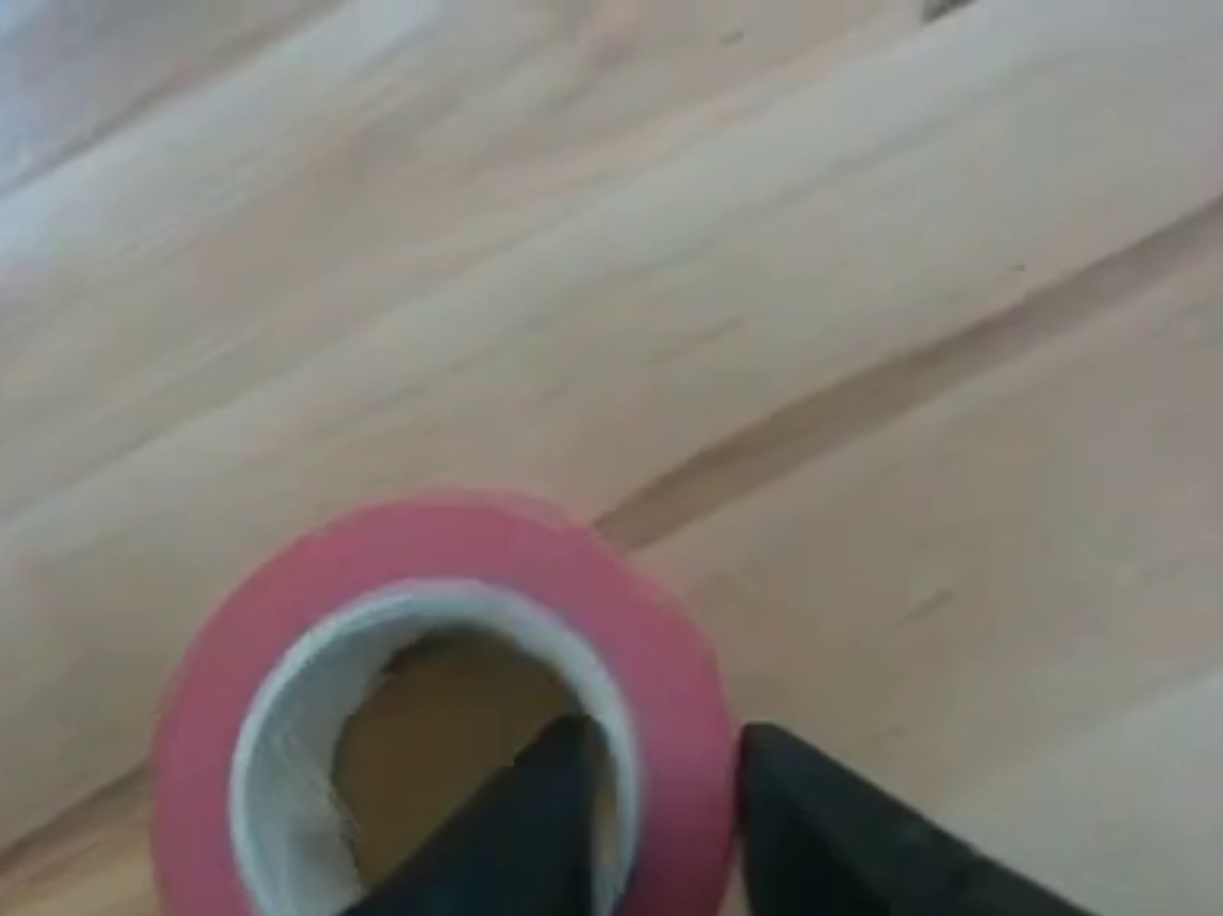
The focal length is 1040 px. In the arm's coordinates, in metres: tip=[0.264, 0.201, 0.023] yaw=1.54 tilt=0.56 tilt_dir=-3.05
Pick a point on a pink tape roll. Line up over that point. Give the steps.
Pink tape roll: pixel (445, 735)
Where the gripper would land: (670, 761)
Error right in the picture ≈ -0.028 m
Error up in the picture ≈ 0.004 m
Picture right, in the arm's axes = (cos(yaw), sin(yaw)) = (cos(1.54), sin(1.54)) = (0.031, 1.000)
Picture up, in the arm's axes = (-sin(yaw), cos(yaw)) = (-1.000, 0.031)
Move = error right × picture right + error up × picture up = -0.028 × (0.031, 1.000) + 0.004 × (-1.000, 0.031) = (-0.005, -0.028) m
Goal = tip + move = (0.264, 0.201) + (-0.005, -0.028) = (0.259, 0.173) m
Length of the move = √((-0.005)² + (-0.028)²) = 0.028 m
Lined up before the move (within 0.02 m)? 0.028 ≥ 0.02, so no
